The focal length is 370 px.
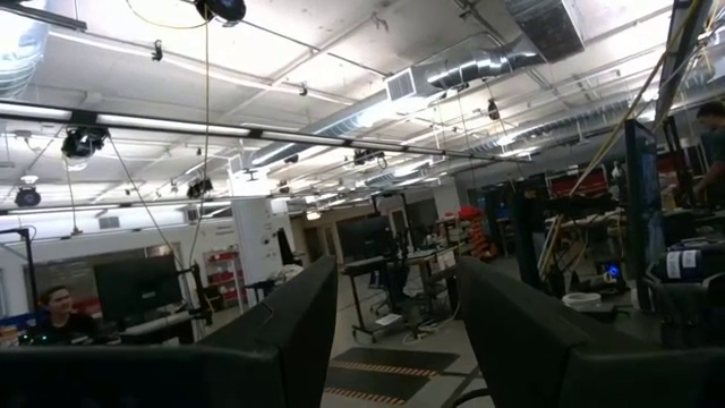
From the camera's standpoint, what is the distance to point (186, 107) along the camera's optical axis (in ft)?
12.210

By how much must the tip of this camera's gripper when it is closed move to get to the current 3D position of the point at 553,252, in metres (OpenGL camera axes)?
(0.570, -0.119, -1.020)

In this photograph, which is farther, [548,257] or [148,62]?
[148,62]

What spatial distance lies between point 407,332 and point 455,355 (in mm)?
947

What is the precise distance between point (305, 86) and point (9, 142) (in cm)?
291.5

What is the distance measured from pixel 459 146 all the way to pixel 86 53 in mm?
4411

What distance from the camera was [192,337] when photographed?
316.4 cm

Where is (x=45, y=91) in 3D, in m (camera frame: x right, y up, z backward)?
(-2.672, 0.970, -3.033)

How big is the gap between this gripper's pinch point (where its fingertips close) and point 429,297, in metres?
4.631

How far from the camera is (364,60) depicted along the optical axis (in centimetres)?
357.3

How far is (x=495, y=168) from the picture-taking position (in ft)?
17.741

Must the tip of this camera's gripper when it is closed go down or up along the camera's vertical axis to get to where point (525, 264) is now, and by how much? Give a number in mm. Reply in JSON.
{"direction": "down", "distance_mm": 134}

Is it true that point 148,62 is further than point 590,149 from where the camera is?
No

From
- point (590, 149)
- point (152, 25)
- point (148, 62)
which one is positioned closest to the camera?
point (152, 25)

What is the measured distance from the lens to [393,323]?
14.695ft

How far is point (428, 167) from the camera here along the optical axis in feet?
17.860

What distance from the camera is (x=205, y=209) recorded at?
17.299 feet

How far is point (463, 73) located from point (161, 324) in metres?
3.417

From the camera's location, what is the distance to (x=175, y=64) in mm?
3022

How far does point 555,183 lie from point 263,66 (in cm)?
426.4

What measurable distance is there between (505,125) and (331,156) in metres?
2.595

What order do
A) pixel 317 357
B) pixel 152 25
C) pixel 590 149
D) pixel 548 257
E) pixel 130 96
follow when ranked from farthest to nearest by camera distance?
pixel 590 149
pixel 130 96
pixel 152 25
pixel 548 257
pixel 317 357

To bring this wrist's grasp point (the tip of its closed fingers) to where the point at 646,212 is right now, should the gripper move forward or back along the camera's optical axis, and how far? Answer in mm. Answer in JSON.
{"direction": "forward", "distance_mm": 745}

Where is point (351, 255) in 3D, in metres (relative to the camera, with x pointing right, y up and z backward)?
(-0.172, -0.588, -4.498)

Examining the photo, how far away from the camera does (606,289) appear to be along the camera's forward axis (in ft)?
3.828

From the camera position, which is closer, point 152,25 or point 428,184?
point 152,25

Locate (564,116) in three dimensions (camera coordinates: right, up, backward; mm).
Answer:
(2884, 1323, -5286)
